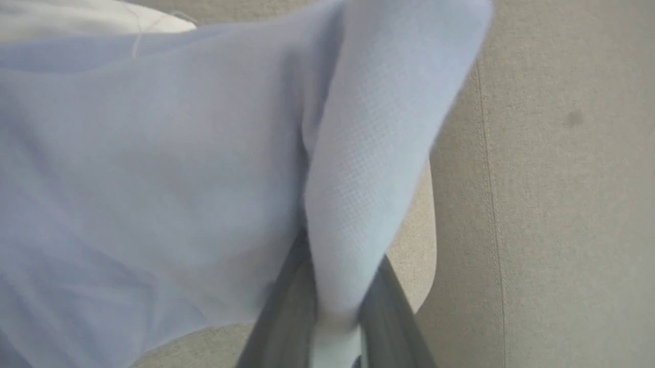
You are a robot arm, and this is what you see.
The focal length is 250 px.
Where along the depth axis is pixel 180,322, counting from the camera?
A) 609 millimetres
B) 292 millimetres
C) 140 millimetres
C
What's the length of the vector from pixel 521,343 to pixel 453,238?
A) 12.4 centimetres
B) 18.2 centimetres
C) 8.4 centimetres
B
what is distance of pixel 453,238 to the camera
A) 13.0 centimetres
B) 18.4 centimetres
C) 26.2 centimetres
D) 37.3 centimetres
C
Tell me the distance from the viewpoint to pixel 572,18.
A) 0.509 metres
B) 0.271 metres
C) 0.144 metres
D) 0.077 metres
B
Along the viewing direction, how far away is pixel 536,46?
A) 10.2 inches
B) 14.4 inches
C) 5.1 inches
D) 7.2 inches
A
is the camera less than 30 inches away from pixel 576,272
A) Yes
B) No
A
